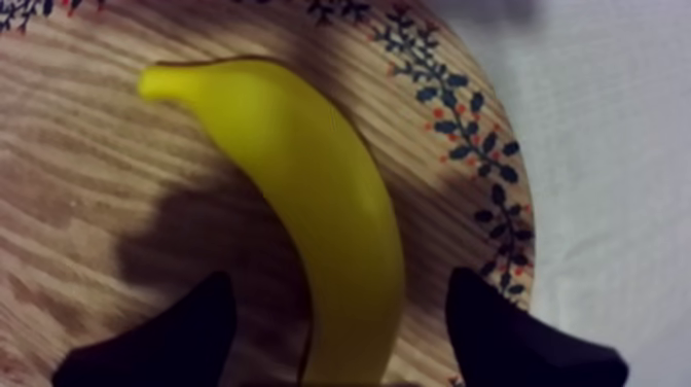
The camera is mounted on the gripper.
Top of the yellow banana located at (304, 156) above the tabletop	3 centimeters
